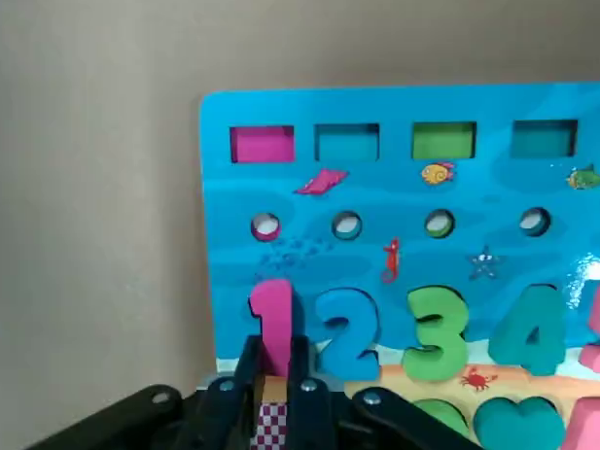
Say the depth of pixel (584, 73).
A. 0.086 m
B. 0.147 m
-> B
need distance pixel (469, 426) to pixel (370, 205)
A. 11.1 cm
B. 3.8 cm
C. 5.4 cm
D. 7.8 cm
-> A
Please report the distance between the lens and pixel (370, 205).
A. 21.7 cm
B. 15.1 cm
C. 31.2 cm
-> B
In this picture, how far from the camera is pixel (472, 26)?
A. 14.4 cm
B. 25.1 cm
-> A
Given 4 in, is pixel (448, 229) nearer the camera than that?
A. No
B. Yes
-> A
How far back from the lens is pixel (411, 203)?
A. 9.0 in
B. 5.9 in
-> B
